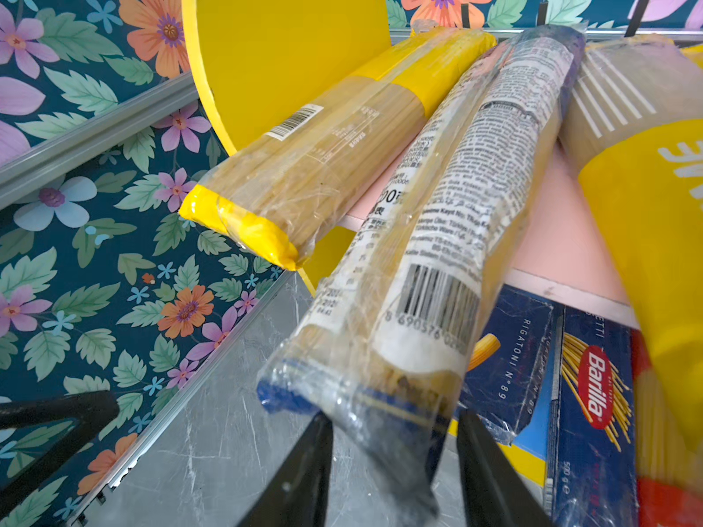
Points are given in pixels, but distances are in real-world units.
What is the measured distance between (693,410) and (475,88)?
0.155 m

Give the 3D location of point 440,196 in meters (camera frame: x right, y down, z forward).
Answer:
(0.034, -0.023, 0.105)

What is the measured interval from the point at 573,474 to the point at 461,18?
47.5 cm

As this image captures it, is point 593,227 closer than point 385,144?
Yes

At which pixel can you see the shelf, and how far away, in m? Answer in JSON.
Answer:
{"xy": [280, 59], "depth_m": 0.197}

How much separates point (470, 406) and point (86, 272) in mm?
562

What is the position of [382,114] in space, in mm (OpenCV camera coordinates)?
(20, -88, 182)

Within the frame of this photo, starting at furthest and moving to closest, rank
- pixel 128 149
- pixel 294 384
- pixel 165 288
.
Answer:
pixel 165 288 → pixel 128 149 → pixel 294 384

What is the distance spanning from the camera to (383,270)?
9.8 centimetres

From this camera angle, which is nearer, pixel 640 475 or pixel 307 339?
pixel 307 339

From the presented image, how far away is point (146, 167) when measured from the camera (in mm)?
509

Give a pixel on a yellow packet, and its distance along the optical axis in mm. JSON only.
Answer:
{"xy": [317, 174], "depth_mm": 161}

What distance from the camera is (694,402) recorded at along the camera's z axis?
0.071 m

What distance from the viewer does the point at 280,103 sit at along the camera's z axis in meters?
0.207

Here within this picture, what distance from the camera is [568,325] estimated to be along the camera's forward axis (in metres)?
0.318

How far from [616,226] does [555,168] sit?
2.32 inches

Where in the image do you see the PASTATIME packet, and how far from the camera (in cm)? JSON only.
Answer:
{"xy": [691, 237], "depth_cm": 8.3}

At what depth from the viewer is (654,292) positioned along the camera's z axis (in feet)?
0.290

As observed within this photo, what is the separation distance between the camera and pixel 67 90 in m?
0.416

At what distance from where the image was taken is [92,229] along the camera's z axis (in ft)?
1.596

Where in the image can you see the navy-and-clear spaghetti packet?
(445, 218)
